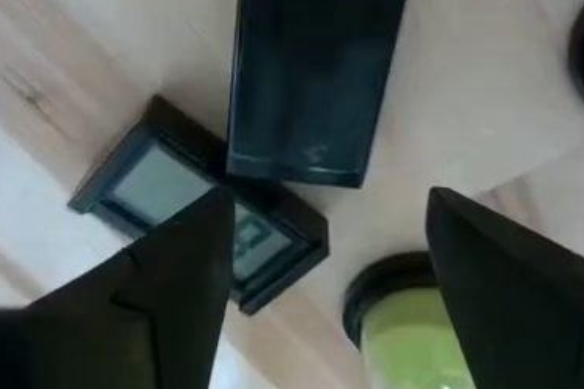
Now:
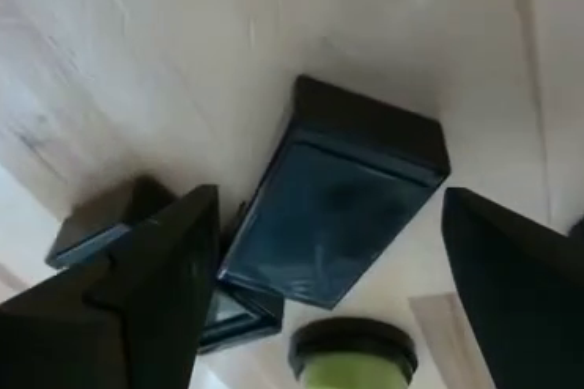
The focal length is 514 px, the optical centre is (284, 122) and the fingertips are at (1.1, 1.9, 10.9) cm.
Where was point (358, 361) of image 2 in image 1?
[424, 299]
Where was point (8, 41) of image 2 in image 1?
out of view
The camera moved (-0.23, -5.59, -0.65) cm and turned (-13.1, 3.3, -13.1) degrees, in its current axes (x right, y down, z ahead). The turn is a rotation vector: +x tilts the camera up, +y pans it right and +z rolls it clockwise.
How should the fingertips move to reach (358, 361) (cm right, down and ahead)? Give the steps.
Match in image 1: (424, 299)
Lens distortion: small
Corrected for the turn = (424, 299) rotated by (13.1, -3.3, 13.1) degrees = (358, 196)
Parallax in y = 196 - 361 = -165 px
Pixels from centre = 196 - 122 = 74 px
Depth = (focal length * move down - pixels from centre * move ahead) / parallax = (514 * (-5.59) - 74 * (-0.65)) / (-165) = (-2873.26 - (-48.1)) / (-165) = -2825.16 / (-165) = 17.1 cm
Right of the camera = (x - centre x) * depth / focal length = (358 - 284) * 17.1 / 514 = 2.5 cm
Down from the camera = (y - centre y) * depth / focal length = (361 - 122) * 17.1 / 514 = 8.0 cm
From the fingertips = (right, down, depth) - fingertips = (2.5, 8.0, 17.1) - (1.1, 1.9, 10.9) = (1.4, 6.1, 6.2) cm
Between the fingers? no
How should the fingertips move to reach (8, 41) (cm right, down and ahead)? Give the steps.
Match in image 1: out of view, so can't triangulate
Depth ≈ 10.8 cm
Right of the camera = (x - centre x) * depth / focal length = (8 - 284) * 10.8 / 514 = -5.8 cm
Down from the camera = (y - centre y) * depth / focal length = (41 - 122) * 10.8 / 514 = -1.7 cm
From the fingertips = (right, down, depth) - fingertips = (-5.8, -1.7, 10.8) - (1.1, 1.9, 10.9) = (-6.9, -3.6, -0.1) cm
Between the fingers? no
